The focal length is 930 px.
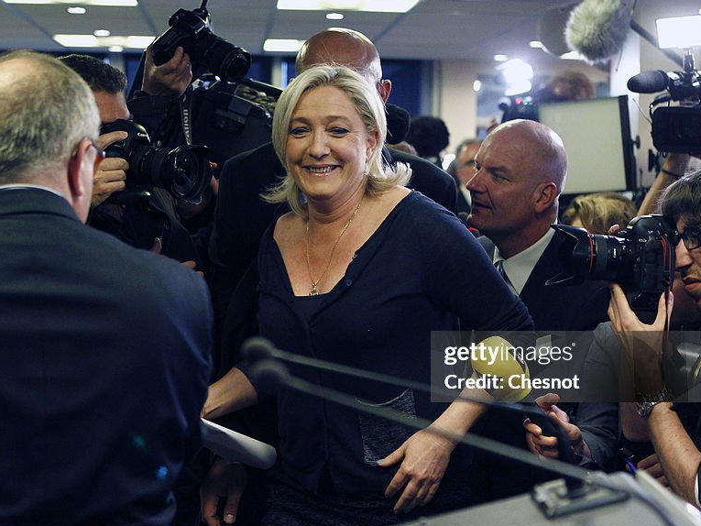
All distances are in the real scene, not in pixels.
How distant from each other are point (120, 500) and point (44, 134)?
0.42 m

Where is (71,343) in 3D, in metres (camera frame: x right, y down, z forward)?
(-0.30, 0.09, 1.01)

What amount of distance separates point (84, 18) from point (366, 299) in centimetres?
638

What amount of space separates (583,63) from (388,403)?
29.5 ft

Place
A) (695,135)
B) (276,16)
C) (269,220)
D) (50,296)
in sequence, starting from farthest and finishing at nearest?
(276,16), (695,135), (269,220), (50,296)

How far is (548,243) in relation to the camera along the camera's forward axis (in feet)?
8.05

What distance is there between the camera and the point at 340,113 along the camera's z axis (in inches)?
68.3

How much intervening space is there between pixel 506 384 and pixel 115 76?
1043mm

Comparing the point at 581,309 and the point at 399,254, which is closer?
the point at 399,254

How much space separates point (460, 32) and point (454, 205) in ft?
20.5

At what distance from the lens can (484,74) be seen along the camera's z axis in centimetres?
1023

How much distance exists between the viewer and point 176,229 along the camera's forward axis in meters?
2.03

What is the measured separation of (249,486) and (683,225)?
104 centimetres

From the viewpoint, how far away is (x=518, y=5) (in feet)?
21.7

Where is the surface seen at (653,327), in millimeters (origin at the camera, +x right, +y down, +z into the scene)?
(582, 124, 1794)

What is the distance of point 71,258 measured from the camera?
3.34 ft

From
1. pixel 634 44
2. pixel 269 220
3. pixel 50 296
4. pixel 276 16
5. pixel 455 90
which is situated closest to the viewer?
pixel 50 296

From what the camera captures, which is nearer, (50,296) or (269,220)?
(50,296)

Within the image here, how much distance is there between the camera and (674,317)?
207 cm

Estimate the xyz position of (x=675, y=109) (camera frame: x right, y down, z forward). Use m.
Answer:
(0.83, -0.39, 2.40)

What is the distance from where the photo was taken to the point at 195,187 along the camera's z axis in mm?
1912

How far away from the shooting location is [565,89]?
15.0 ft

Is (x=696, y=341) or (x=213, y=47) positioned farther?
(x=213, y=47)
